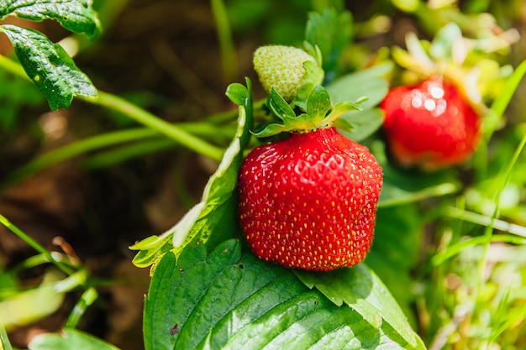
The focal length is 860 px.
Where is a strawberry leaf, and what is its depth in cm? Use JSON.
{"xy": [214, 195], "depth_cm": 18.9}
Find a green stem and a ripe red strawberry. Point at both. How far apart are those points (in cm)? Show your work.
Green stem: at (155, 123), depth ≈ 23.0 cm
Ripe red strawberry: at (309, 201), depth ≈ 19.3 cm
Offset in the image plane ≈ 4.4 cm
Depth offset = 23.0 - 19.3 = 3.7 cm
Straight-line distance = √(offset in the image plane² + depth offset²) = √(4.4² + 3.7²) = 5.7 cm
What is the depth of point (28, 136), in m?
0.287
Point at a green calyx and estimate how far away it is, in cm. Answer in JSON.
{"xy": [307, 114], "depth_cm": 19.5}
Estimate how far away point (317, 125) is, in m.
0.201
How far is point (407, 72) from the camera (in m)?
0.262
